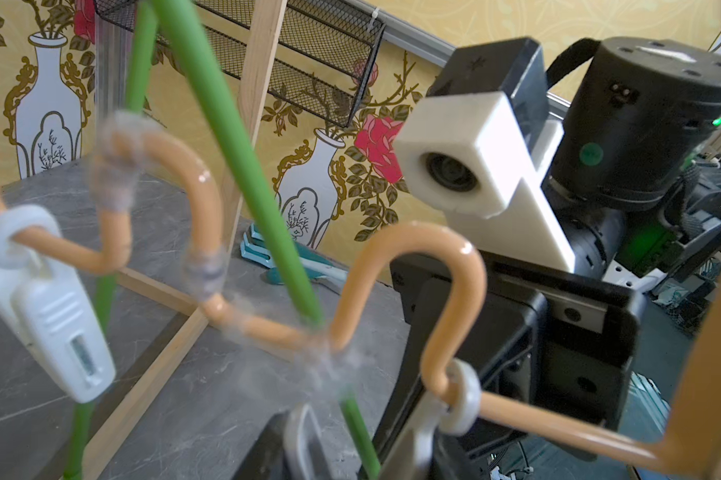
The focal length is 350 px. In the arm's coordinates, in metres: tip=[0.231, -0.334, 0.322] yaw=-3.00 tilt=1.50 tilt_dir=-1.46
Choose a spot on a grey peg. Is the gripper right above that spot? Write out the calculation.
Grey peg: pixel (386, 478)
Where the gripper would land: (349, 433)
Offset right in the image ≈ 0.008 m
Offset up in the image ≈ -0.012 m
Image right, in the arm's axes = (cos(yaw), sin(yaw)) = (cos(-3.00), sin(-3.00)) = (-0.990, -0.141)
Image up, in the arm's axes = (-sin(yaw), cos(yaw)) = (0.141, -0.990)
Move = offset right · image right + offset up · image up = 0.008 · (-0.990, -0.141) + (-0.012) · (0.141, -0.990) = (-0.010, 0.011) m
Goal = tip + move = (0.231, -0.334) + (-0.010, 0.011) = (0.221, -0.323) m
Length of the move = √((-0.010)² + 0.011²) = 0.015 m
Lined up (within 0.02 m)? 0.015 < 0.02, so yes
